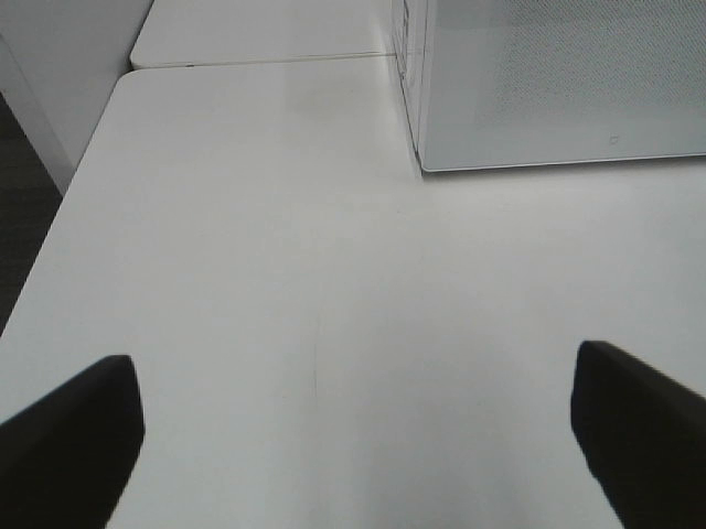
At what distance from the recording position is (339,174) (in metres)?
0.553

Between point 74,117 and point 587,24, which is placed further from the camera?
point 74,117

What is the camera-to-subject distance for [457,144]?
1.653 ft

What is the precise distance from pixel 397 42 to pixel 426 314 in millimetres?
363

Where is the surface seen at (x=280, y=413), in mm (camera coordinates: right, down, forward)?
(-49, 122, 384)

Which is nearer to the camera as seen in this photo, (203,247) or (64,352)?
(64,352)

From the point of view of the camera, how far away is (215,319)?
441 millimetres

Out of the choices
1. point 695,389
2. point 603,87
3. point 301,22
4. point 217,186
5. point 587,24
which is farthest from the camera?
point 301,22

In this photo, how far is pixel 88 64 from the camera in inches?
24.22

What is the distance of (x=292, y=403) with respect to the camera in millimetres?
388

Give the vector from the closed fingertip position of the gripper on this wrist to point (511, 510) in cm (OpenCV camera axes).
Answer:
(9.8, 13.4, 21.5)

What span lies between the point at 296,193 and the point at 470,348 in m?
0.230

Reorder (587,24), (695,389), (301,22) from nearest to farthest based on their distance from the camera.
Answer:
1. (695,389)
2. (587,24)
3. (301,22)

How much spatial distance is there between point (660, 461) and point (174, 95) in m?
0.666

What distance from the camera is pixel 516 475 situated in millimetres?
349

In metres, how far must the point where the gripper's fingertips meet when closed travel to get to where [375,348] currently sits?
0.300

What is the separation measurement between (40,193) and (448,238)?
1.517 metres

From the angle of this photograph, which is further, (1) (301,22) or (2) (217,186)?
(1) (301,22)

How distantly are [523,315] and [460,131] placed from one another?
6.83 inches

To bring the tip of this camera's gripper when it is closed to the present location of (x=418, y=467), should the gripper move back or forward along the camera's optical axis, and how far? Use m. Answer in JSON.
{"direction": "forward", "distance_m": 0.234}

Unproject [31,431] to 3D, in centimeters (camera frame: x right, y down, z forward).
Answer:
(-5.0, 3.0, 8.7)

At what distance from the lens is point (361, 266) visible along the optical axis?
1.547 ft

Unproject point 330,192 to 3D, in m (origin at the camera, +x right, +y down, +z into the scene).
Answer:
(-0.020, -0.048, 0.536)

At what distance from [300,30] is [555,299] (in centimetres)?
52.3

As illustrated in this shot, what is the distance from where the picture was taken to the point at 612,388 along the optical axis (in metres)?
0.104

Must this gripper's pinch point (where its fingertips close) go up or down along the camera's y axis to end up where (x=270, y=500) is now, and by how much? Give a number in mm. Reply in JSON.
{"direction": "down", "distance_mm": 132}

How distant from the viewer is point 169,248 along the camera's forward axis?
49.5 cm
